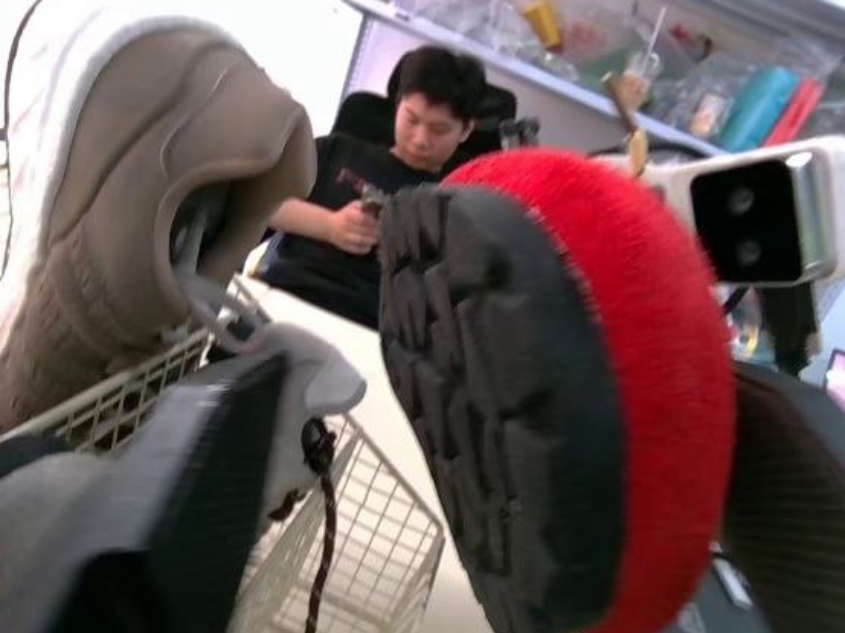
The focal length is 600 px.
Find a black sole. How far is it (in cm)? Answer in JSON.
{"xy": [502, 377], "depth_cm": 7.4}
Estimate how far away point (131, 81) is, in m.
0.200
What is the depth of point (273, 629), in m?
0.357
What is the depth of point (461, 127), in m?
1.273
